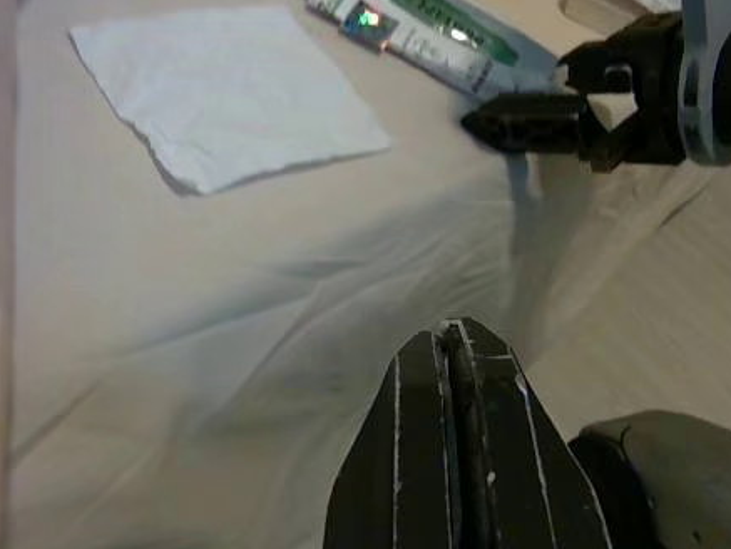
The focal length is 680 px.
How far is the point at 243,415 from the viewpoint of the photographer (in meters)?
0.242

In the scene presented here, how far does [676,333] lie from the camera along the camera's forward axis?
858 mm

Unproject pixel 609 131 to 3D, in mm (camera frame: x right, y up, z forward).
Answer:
(109, 63, 304)

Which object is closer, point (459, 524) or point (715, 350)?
point (459, 524)

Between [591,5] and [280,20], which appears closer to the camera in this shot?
[280,20]

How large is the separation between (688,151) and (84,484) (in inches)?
10.08

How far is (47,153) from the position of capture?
9.15 inches

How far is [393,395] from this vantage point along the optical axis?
0.083m

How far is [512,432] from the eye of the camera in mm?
75

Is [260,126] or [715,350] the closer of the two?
[260,126]

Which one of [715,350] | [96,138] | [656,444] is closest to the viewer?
[96,138]

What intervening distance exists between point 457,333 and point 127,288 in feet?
0.491

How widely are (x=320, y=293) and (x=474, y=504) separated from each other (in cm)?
18.5

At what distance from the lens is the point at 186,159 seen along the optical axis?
0.821ft

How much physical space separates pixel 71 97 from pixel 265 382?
0.122 meters

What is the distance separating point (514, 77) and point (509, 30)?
0.99 inches

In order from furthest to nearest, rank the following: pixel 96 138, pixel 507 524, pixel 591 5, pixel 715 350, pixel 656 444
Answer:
pixel 715 350, pixel 591 5, pixel 656 444, pixel 96 138, pixel 507 524

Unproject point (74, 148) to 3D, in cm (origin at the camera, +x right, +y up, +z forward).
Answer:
(-9.7, 4.2, 23.7)

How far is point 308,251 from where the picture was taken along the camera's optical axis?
0.252 metres

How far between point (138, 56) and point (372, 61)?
4.21 inches

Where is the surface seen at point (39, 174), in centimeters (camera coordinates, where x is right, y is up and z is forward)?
(-10.4, 3.2, 22.6)

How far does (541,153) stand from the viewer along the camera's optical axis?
327mm

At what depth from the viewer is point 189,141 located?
256mm
